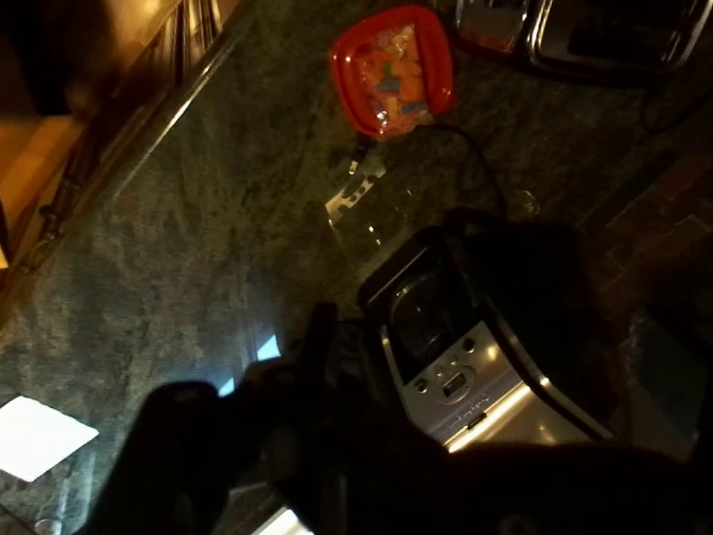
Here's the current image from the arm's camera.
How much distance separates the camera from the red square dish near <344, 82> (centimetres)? 72.6 centimetres or so.
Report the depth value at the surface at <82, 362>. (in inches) It's 35.6 inches away.
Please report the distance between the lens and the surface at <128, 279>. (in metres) 0.835 metres or so.
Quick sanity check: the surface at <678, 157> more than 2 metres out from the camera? nope
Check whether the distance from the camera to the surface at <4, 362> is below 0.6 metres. nope
